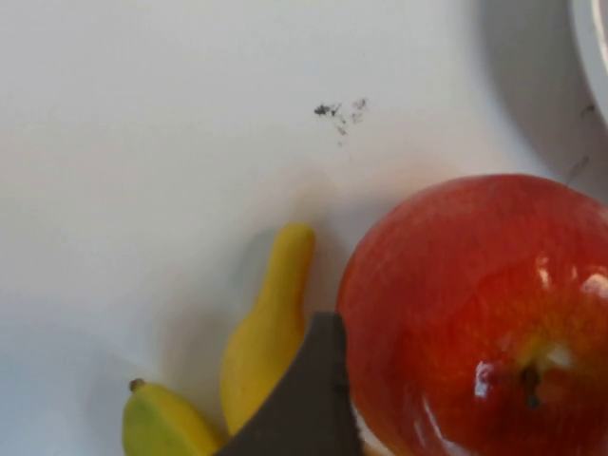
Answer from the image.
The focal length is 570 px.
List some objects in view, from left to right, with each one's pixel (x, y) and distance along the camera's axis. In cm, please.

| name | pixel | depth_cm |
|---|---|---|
| yellow banana | [157, 421] | 18.8 |
| yellow banana | [263, 346] | 18.0 |
| red apple | [474, 313] | 10.9 |
| white plate | [589, 17] | 16.0 |

